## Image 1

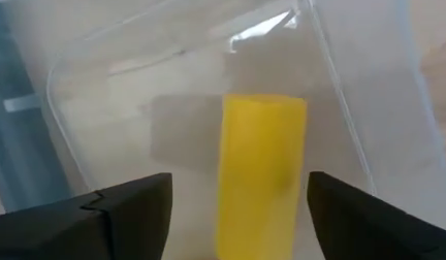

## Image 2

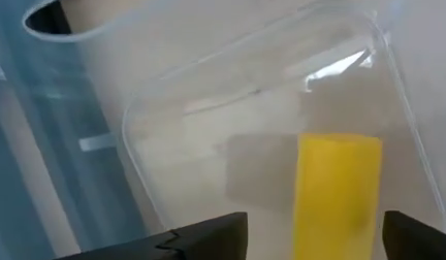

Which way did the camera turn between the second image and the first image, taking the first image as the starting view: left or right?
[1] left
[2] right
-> [1]
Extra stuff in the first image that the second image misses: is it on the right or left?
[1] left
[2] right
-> [2]
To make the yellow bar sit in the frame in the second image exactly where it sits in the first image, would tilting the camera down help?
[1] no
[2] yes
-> [2]
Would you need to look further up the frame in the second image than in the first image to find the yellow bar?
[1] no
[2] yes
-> [1]
